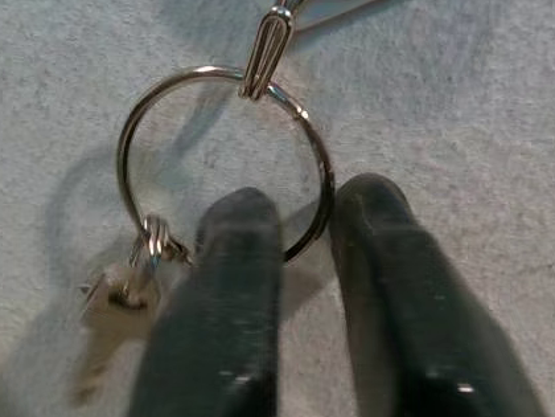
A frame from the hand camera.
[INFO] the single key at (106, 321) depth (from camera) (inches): 5.0
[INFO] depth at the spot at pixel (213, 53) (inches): 4.1
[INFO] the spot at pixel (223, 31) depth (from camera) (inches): 4.0
